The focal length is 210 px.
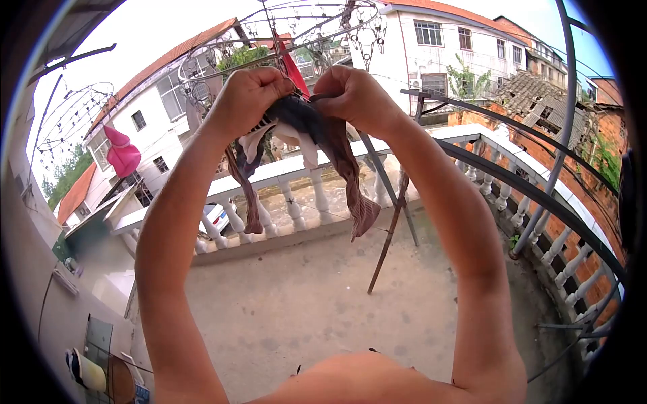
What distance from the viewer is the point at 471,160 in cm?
39.6

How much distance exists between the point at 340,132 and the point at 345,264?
153.3cm

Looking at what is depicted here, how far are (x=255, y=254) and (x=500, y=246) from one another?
1.909m

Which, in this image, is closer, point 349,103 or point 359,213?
point 349,103

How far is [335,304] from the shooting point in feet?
4.621

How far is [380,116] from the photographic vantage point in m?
0.205

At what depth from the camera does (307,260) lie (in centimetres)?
177.5

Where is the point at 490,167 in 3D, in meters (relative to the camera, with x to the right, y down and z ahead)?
(0.397, -0.079, 0.357)

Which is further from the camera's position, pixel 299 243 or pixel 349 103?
pixel 299 243

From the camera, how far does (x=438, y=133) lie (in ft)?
4.961

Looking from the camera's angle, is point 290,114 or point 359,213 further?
point 359,213

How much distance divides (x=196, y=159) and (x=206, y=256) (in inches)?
76.67

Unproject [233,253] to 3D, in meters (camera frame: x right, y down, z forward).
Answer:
(-0.804, 0.487, 1.773)

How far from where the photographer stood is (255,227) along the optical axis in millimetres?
404

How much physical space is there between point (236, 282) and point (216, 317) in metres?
0.378

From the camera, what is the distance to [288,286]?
1.571 meters

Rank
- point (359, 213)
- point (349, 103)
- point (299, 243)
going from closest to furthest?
point (349, 103) < point (359, 213) < point (299, 243)

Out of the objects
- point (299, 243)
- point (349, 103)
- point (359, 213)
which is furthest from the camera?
point (299, 243)

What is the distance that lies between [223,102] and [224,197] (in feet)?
5.183

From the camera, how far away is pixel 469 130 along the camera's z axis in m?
1.507

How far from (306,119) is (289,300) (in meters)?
1.563

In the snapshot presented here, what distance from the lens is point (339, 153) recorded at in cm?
28.0

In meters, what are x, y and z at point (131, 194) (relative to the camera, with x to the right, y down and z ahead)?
(-2.079, -0.072, 1.575)
